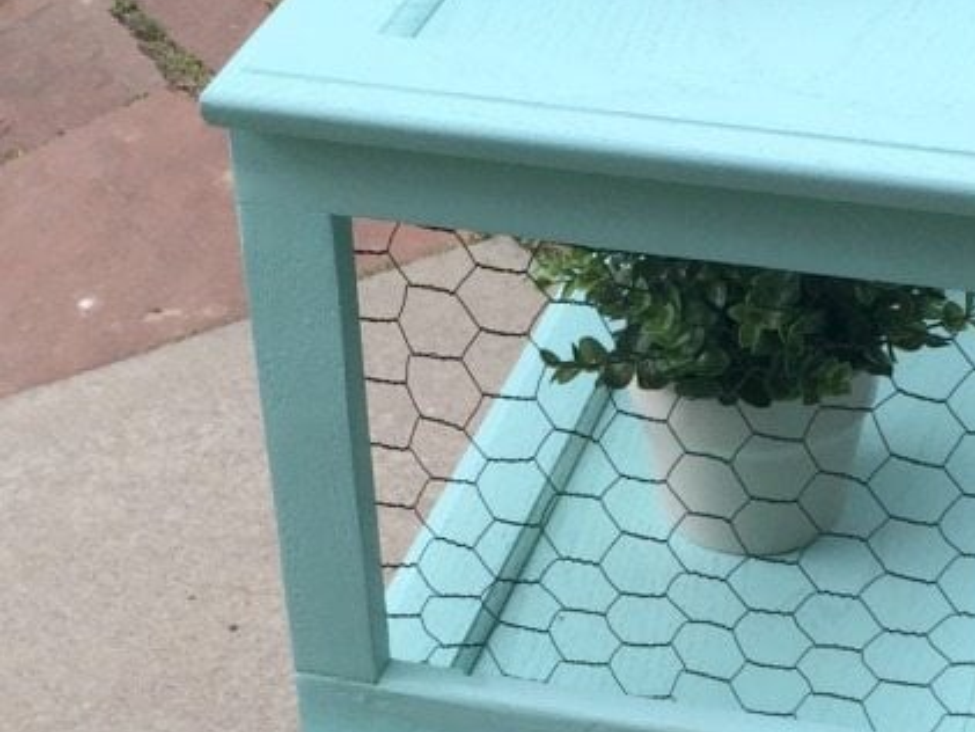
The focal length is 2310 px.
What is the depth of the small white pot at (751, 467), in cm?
152.5
